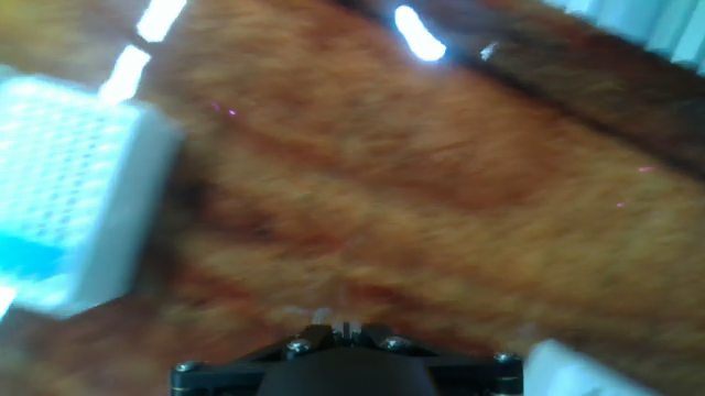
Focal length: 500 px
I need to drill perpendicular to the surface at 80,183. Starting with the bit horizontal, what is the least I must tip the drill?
Approximately 88 deg
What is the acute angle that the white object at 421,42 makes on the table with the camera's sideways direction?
Approximately 50 deg
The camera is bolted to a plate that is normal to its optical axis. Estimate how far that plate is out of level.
Approximately 3 deg
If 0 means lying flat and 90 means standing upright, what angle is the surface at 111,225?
Approximately 88 deg
